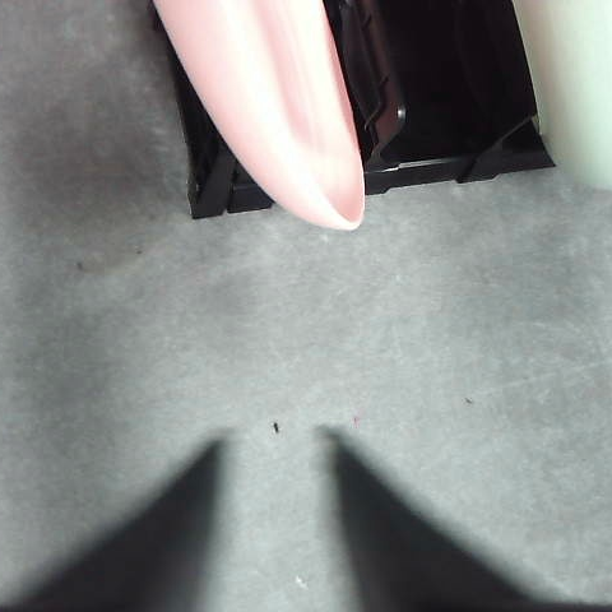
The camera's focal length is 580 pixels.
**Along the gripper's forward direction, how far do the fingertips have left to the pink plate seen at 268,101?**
about 6.6 cm

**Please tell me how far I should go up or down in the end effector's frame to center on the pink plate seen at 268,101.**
6.8 cm up

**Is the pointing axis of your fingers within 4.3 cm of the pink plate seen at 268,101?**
no

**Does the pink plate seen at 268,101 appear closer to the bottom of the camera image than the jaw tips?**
no

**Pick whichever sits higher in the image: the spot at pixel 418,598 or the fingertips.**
the fingertips

